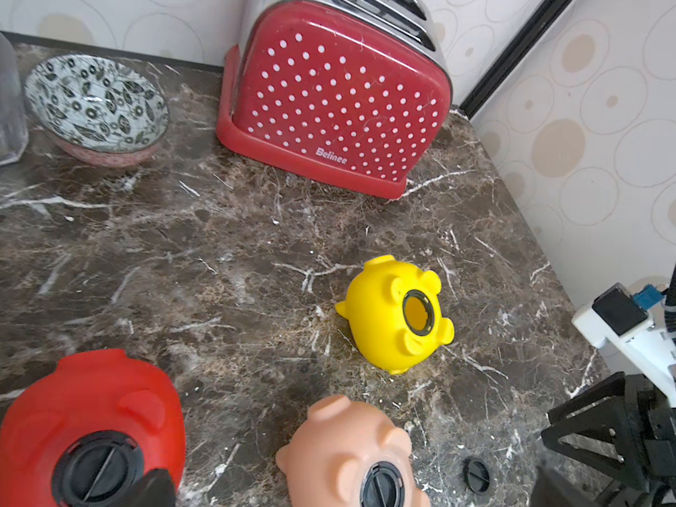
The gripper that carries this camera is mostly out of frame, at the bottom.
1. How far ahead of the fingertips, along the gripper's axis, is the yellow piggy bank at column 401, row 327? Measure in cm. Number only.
23.9
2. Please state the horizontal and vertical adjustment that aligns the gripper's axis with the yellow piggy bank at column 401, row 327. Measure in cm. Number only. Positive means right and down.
(4.9, 10.8)
